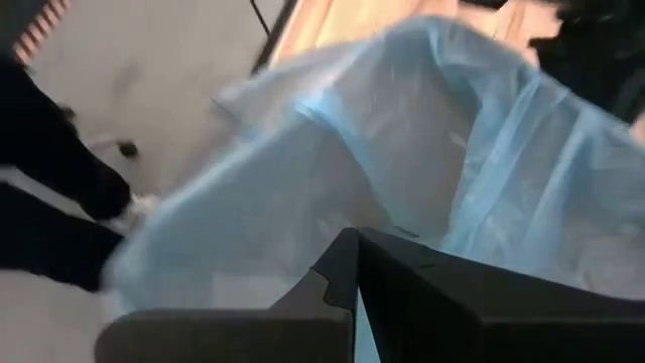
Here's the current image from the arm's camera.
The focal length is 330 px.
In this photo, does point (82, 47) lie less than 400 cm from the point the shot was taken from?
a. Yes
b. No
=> a
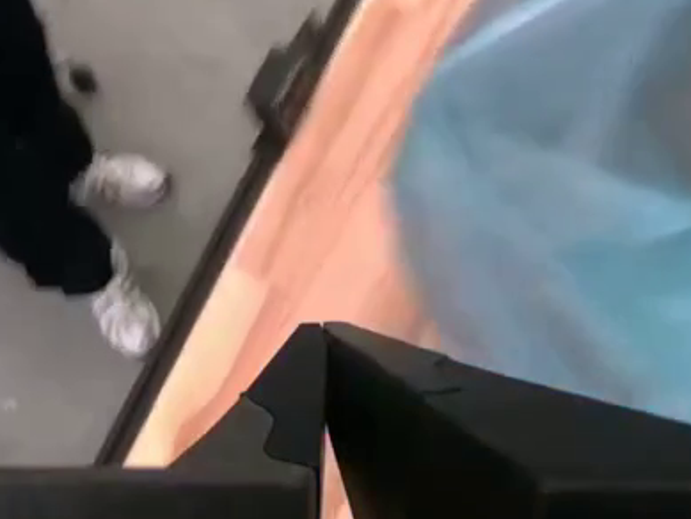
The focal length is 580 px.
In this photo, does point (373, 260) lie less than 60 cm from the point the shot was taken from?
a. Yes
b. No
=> a
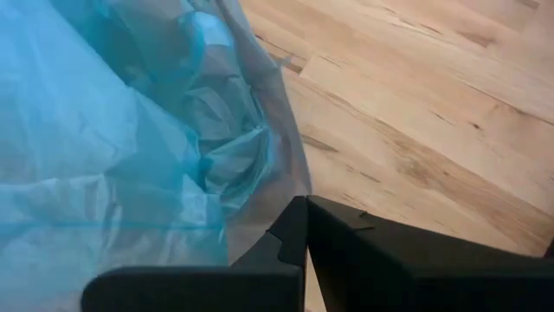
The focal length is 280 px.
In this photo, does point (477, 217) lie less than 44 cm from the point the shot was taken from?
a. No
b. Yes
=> b
